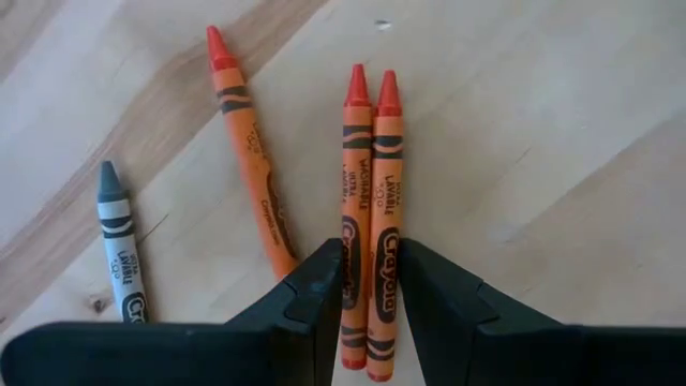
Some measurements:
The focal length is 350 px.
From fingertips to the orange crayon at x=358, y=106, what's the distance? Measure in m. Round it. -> 0.05 metres
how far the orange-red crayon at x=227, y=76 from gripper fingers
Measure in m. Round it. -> 0.07 metres
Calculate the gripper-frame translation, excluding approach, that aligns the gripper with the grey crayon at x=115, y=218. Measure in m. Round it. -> Left: 0.08 metres; up: 0.01 metres
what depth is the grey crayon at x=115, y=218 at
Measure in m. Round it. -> 0.11 metres
